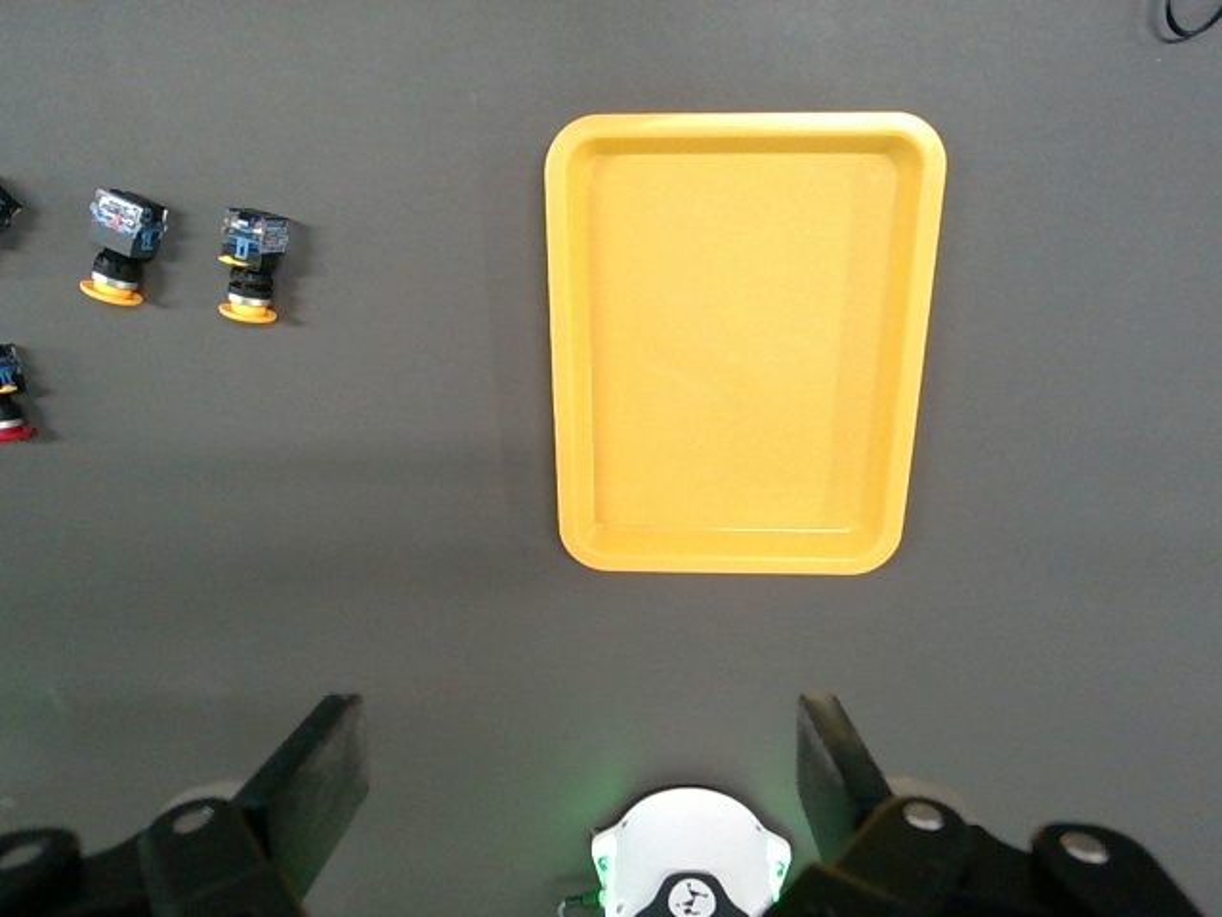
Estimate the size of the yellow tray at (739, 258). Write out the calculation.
Real size ~ 33.2 cm
Edge pixels: (745, 115), (745, 572)
Size in pixels = 572 - 115 = 457 px
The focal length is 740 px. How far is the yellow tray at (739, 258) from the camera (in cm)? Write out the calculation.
Depth = focal length * real size / size in pixels = 740 * 33.2 / 457 = 53.8 cm
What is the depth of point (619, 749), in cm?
68.5
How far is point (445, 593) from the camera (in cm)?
64.1
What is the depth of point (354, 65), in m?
0.51
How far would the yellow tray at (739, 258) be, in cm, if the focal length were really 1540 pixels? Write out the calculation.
Depth = focal length * real size / size in pixels = 1540 * 33.2 / 457 = 111.9 cm
